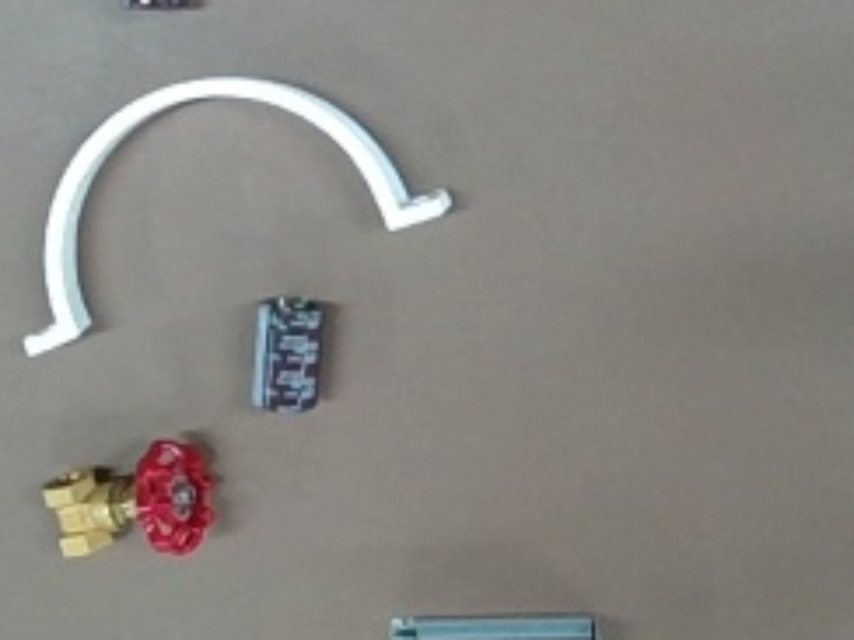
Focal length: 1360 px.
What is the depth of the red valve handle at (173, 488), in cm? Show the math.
Actual size ≈ 4.9 cm
Endpoints: (173, 442), (173, 554)
Size in the image = 554 - 442 = 112 px
Distance from the camera = focal length · actual size / size in the image = 1360 · 4.9 / 112 = 59.5 cm
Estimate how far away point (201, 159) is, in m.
0.61
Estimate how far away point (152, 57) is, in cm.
60.7
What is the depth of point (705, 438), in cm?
63.1
